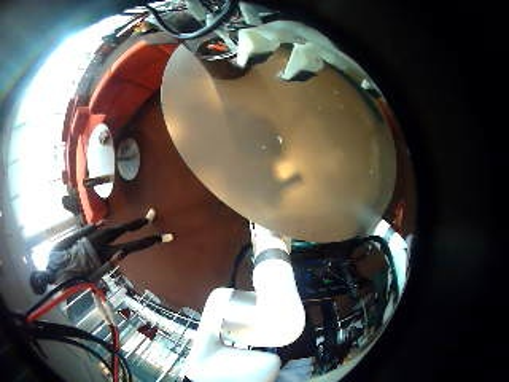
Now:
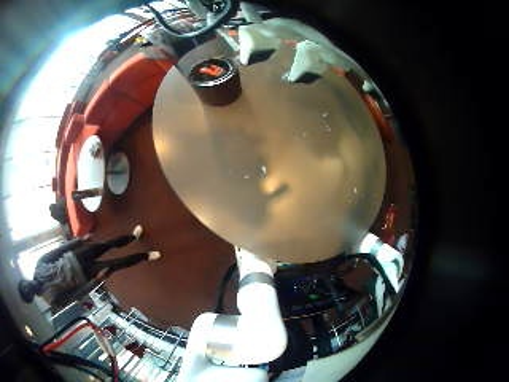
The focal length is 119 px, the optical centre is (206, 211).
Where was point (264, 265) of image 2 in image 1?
[280, 241]
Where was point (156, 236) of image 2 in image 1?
[169, 219]
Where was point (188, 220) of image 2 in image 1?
[200, 202]
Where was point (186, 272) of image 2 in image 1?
[199, 255]
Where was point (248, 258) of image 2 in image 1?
[264, 235]
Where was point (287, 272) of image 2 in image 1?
[300, 254]
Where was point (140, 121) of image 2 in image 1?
[147, 107]
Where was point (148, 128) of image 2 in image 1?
[156, 112]
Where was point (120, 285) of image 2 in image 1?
[133, 268]
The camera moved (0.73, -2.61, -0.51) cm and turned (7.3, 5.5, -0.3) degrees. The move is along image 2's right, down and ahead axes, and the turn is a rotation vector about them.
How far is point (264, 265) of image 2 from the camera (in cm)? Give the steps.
Same point in image 1: (280, 241)
Lens distortion: too large to triangulate
Depth ≈ 28.5 cm
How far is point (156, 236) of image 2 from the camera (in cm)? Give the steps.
Same point in image 1: (169, 219)
Lens distortion: small
With the camera's turn undone = (169, 219) rotated by (-7.3, -5.5, 0.3) degrees = (155, 235)
Parallax in x = 155 - 156 = -1 px, too small to triangulate
Depth ≈ 136.0 cm
